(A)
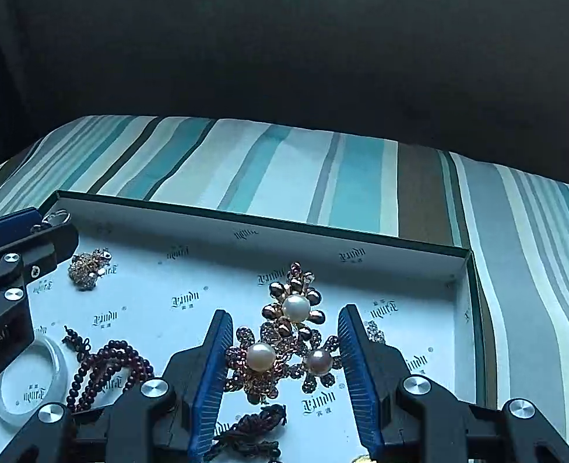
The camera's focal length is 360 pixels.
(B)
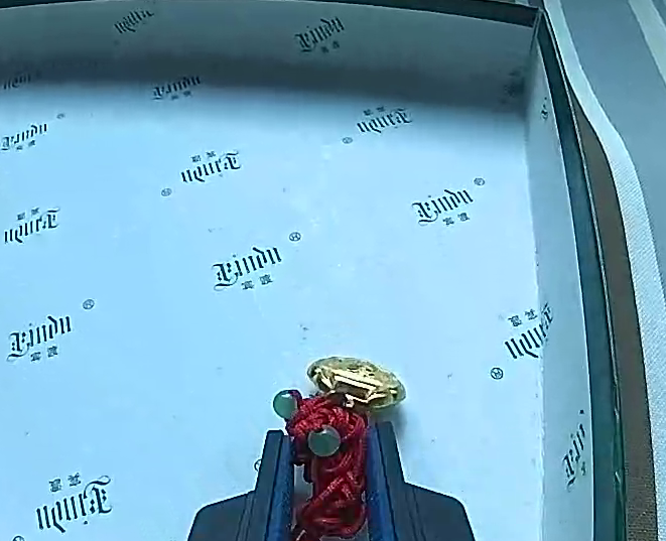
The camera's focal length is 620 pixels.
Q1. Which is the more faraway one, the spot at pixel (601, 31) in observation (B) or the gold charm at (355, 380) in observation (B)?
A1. The spot at pixel (601, 31) in observation (B).

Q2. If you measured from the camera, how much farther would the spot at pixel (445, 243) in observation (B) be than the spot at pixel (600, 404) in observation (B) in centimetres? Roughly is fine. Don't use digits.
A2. Six centimetres.

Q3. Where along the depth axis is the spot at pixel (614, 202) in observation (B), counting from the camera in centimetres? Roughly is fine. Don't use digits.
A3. Nineteen centimetres.

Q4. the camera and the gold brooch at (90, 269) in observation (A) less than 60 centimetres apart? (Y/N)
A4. Y.

